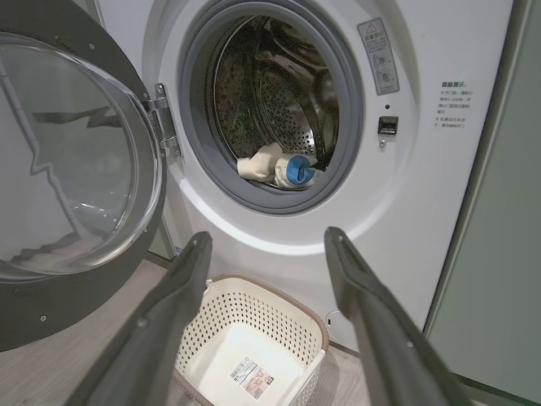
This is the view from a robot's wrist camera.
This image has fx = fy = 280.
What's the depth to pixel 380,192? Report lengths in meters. 0.394
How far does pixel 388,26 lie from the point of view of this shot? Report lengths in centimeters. 29.7
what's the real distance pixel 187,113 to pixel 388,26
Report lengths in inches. 14.0
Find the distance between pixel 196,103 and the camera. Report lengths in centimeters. 51.2
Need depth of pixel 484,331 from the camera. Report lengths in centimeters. 39.7
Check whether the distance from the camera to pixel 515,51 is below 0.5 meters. Yes
